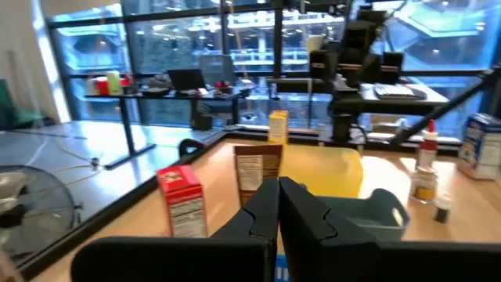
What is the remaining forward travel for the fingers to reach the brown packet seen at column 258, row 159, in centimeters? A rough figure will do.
28 centimeters
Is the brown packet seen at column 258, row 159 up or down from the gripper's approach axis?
down
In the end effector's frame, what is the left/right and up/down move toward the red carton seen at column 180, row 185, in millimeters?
92 millimeters to the left, 85 millimeters down
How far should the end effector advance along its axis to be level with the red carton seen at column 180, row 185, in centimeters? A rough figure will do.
15 centimeters
